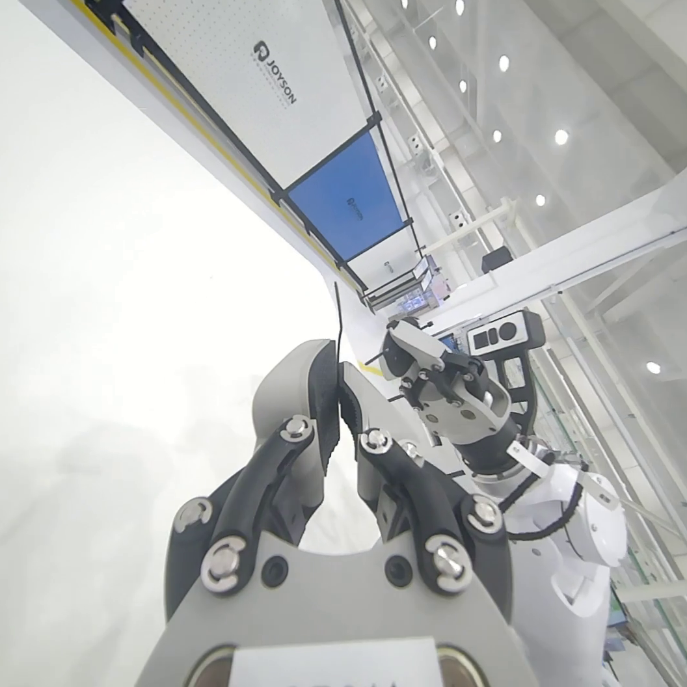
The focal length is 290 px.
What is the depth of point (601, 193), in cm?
303.9
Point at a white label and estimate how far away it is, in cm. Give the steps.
Location: (386, 661)
Edge pixels: (233, 662), (438, 662)
Span in pixels = 438 - 233 = 205 px
Physical span ≈ 3.4 cm
Distance from the camera = focal length × physical span / span in pixels = 290 × 3.4 / 205 = 4.8 cm
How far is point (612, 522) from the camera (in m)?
0.24
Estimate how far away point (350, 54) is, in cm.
150.2
